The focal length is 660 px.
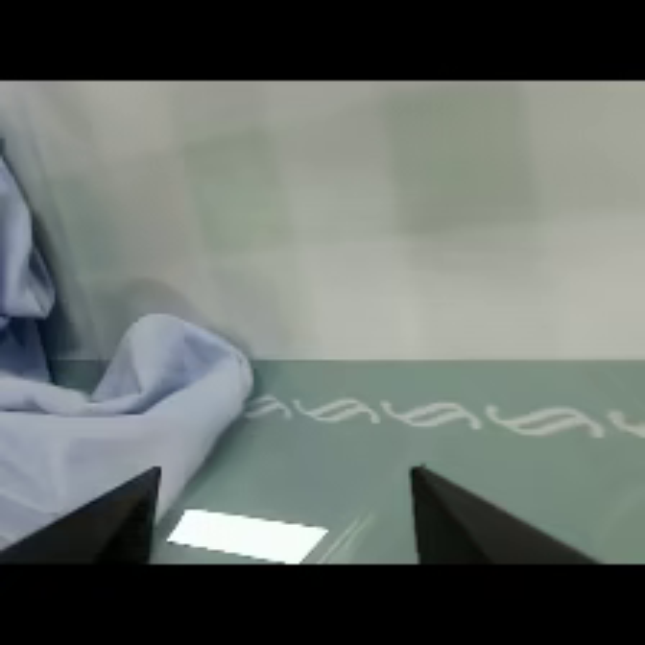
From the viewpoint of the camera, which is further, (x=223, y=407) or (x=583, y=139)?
(x=223, y=407)

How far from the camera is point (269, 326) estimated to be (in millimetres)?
259

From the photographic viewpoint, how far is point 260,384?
0.896 feet

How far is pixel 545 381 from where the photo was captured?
8.33 inches

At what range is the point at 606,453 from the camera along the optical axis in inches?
8.18

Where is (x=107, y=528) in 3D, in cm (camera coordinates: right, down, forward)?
(-3.9, 3.9, 15.0)

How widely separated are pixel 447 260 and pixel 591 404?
6.4cm

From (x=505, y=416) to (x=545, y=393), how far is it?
0.052ft

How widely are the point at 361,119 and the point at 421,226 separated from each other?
0.040m

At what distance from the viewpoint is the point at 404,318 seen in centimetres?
22.9

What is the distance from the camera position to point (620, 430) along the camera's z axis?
0.203m

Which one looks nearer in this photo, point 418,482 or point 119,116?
point 418,482

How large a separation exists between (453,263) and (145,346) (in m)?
0.144

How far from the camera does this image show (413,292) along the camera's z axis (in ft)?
0.736

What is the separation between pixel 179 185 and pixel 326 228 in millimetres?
66

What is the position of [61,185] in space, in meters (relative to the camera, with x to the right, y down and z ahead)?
(-0.096, -0.076, 0.291)

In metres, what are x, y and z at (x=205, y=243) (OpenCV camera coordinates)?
(-0.029, -0.046, 0.262)

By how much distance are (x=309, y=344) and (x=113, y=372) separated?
0.110m

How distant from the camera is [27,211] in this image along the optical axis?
12.10 inches

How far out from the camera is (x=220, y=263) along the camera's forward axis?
0.262 meters
